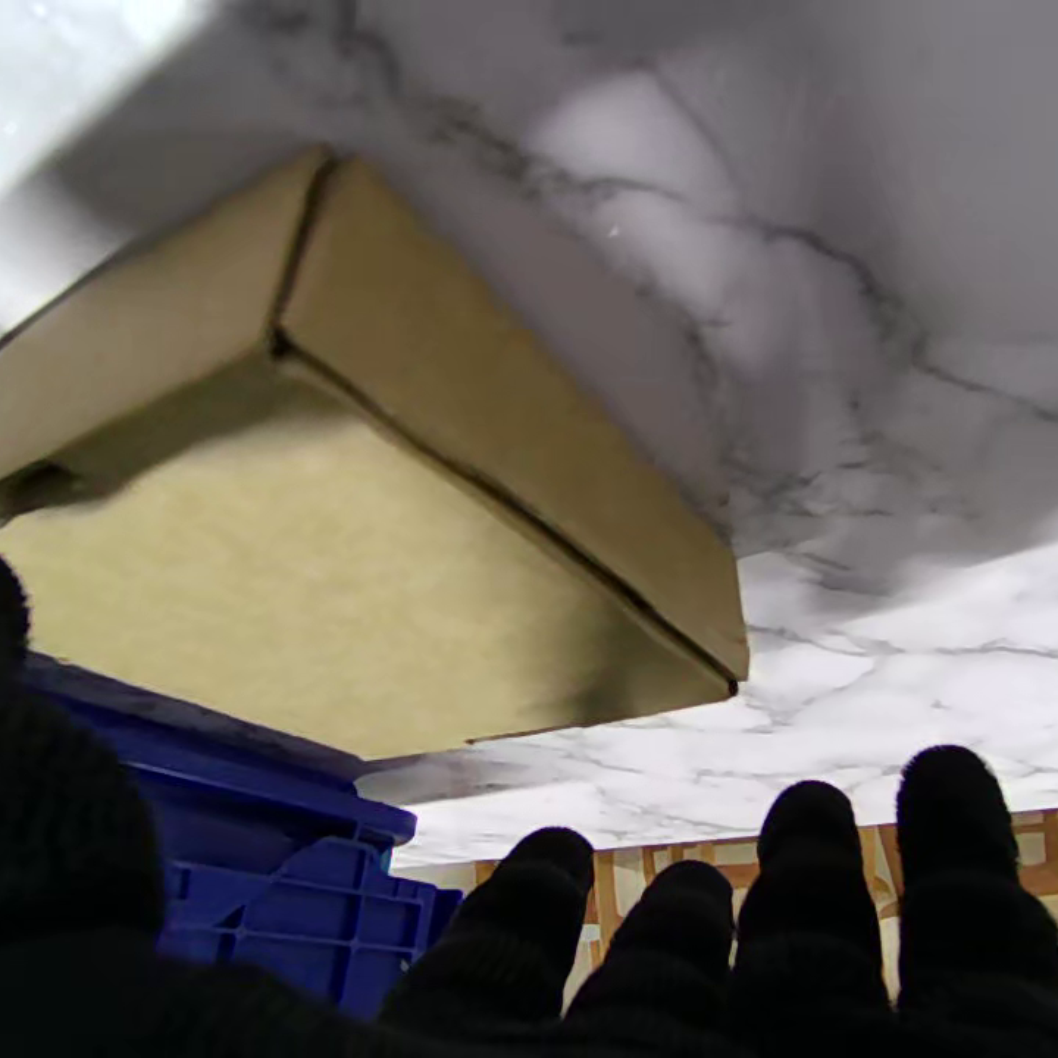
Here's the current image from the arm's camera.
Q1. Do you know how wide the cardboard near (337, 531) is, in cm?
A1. Edge to edge, the cardboard near (337, 531) spans 10.9 cm.

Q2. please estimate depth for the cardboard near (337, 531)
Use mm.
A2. Relative to the camera, the cardboard near (337, 531) sits at a depth of 104 mm.

